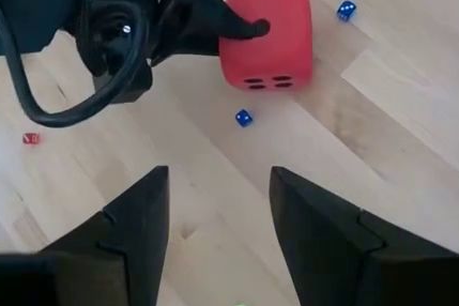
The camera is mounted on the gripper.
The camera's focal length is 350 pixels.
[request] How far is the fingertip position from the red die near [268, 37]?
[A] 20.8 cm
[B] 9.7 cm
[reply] A
